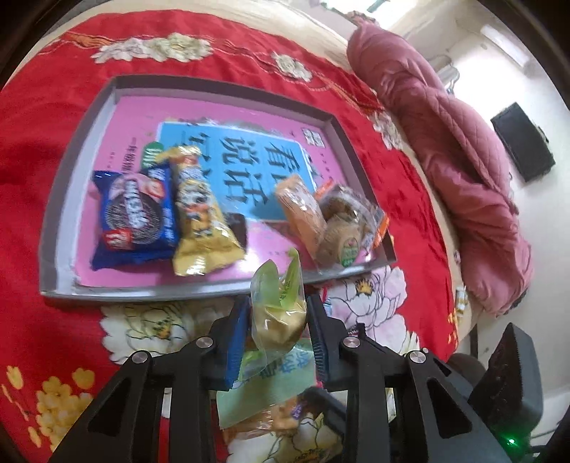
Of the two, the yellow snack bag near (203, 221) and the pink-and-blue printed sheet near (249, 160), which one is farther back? pink-and-blue printed sheet
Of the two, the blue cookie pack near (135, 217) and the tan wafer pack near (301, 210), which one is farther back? tan wafer pack
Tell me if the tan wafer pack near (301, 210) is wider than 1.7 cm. Yes
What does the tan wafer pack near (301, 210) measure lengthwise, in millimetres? 62
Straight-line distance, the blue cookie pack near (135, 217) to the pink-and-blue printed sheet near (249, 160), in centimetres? 12.6
